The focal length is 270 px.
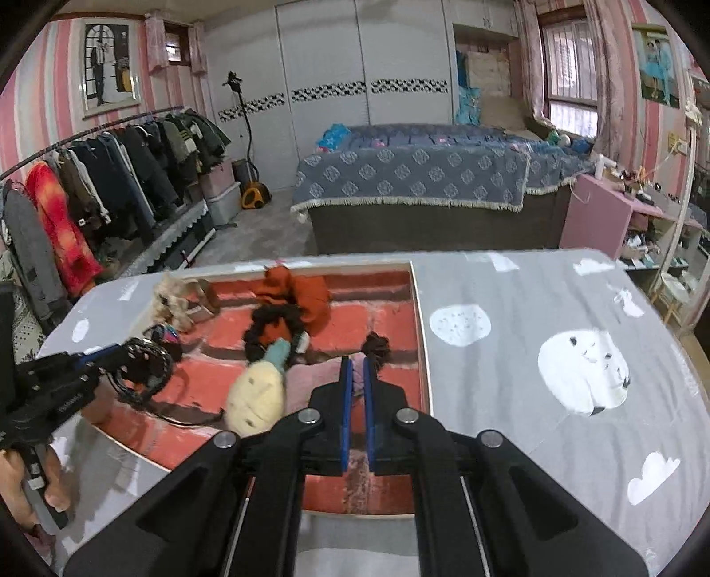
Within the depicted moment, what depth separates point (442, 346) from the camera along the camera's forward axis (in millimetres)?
231

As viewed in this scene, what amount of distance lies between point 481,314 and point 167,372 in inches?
12.83

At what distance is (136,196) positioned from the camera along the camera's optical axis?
1.205 m

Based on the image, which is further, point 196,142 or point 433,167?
point 196,142

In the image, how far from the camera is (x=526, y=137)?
2.235m

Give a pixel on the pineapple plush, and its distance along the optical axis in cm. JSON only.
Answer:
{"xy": [255, 395], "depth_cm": 16.3}

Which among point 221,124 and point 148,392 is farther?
point 221,124

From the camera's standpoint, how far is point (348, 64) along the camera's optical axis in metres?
2.349

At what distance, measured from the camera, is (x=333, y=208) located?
1.433 metres

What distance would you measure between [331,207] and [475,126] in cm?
239.5

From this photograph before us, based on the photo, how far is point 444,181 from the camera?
1309mm

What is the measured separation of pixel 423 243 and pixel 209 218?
6.673ft

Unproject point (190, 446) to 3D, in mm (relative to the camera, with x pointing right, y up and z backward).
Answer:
(-139, -131, -172)

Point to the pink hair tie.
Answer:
(311, 377)

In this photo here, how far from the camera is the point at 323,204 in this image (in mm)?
1396

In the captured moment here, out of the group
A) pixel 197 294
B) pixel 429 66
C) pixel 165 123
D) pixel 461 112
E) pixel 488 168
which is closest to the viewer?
pixel 197 294

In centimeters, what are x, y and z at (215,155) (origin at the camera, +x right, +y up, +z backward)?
(-127.9, 124.5, -203.4)

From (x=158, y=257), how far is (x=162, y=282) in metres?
1.814

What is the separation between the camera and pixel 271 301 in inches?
10.12
